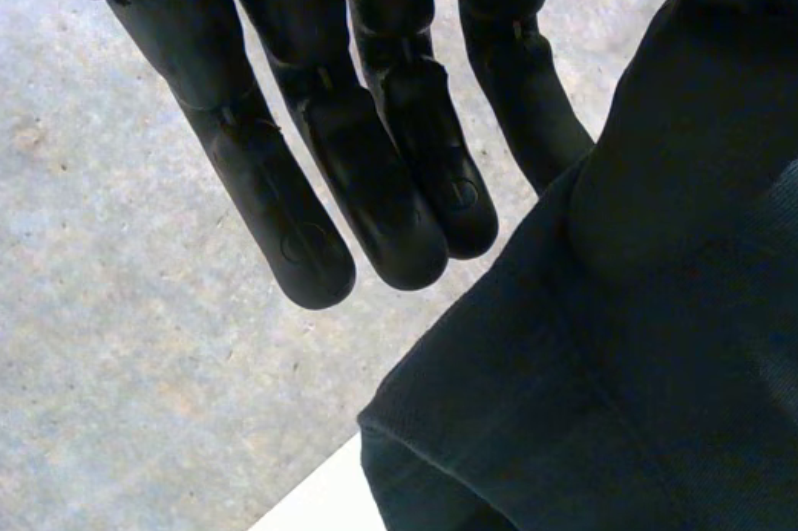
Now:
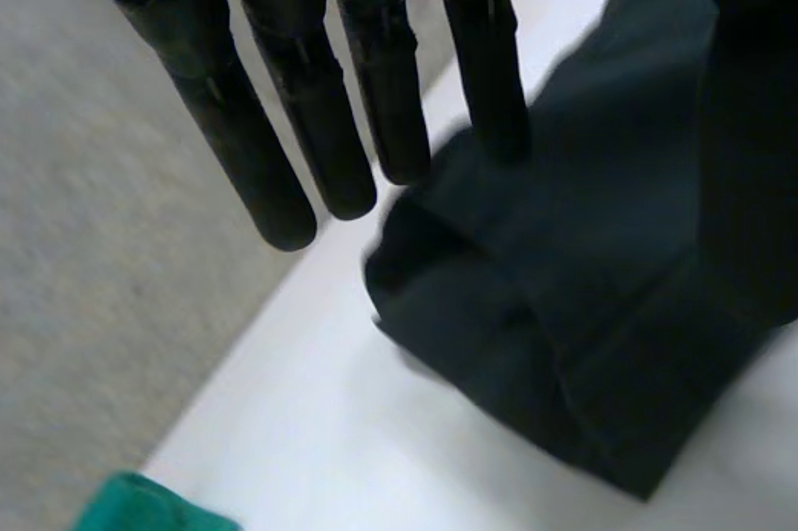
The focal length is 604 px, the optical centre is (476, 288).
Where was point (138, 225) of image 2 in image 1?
[310, 310]
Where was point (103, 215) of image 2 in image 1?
[286, 297]
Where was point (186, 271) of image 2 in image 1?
[337, 356]
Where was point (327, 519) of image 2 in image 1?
out of view
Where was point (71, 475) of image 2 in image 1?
[201, 512]
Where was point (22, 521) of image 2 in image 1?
out of view
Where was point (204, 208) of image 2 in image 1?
[365, 306]
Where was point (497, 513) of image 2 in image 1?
out of view
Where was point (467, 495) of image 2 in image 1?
out of view
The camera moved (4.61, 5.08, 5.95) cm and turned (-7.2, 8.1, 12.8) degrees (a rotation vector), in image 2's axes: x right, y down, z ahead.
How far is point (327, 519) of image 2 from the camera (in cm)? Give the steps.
Same point in image 1: out of view, so can't triangulate
Estimated depth ≈ 27.4 cm
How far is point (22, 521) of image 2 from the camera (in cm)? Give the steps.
Same point in image 1: out of view, so can't triangulate
Estimated depth ≈ 50.6 cm
